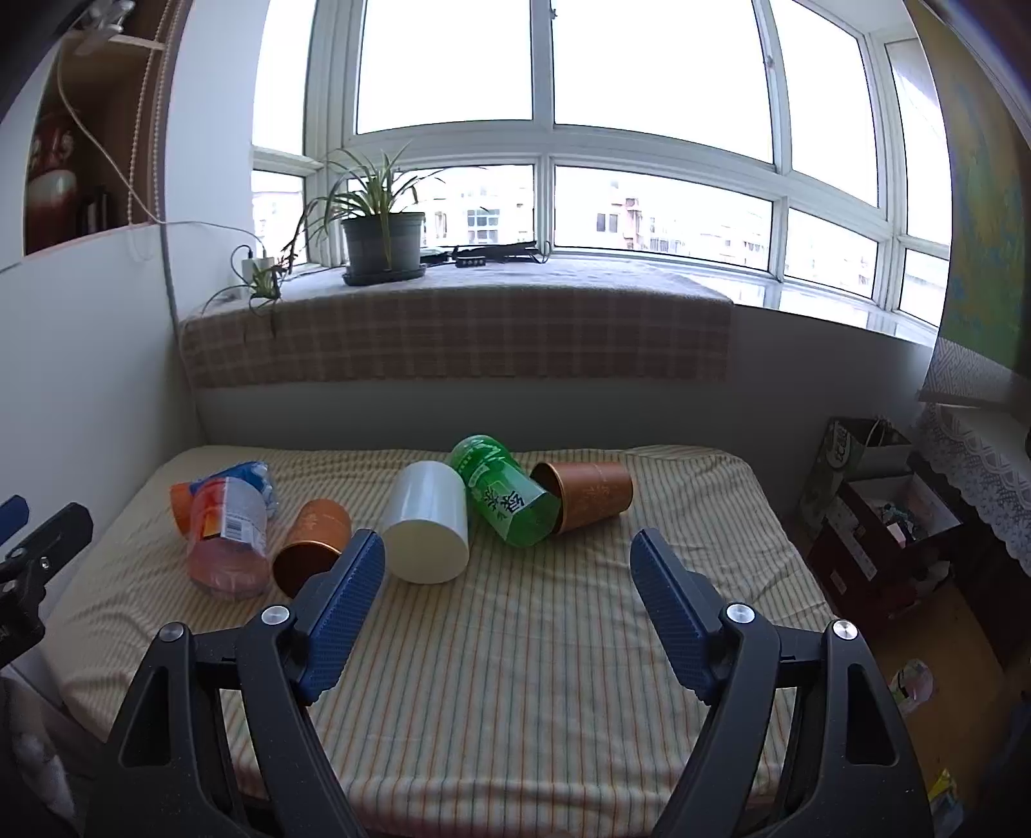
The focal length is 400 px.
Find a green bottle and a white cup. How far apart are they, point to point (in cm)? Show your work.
Green bottle: pixel (517, 507), depth ≈ 32.2 cm
White cup: pixel (424, 525), depth ≈ 28.2 cm
Gap in the image plane ≈ 6.9 cm
Depth gap = 32.2 − 28.2 = 4.0 cm
Straight-line distance = √(gap in the image plane² + depth gap²) = √(6.9² + 4.0²) = 8.0 cm
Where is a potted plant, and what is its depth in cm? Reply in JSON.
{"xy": [385, 236], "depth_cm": 55.2}
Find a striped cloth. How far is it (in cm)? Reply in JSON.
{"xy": [513, 697], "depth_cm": 22.3}
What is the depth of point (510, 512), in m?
0.321
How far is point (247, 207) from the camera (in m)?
0.640
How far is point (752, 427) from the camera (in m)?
0.589
